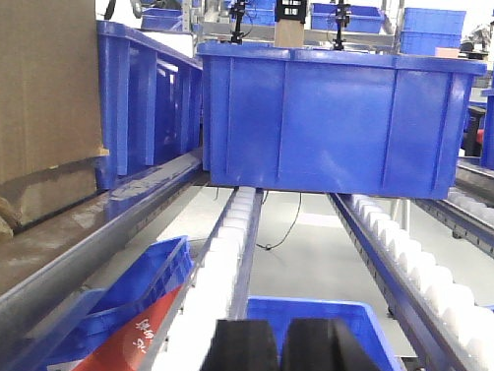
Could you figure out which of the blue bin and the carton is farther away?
the blue bin
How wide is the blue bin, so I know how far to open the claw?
18.5 centimeters
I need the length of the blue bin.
33.9 centimeters
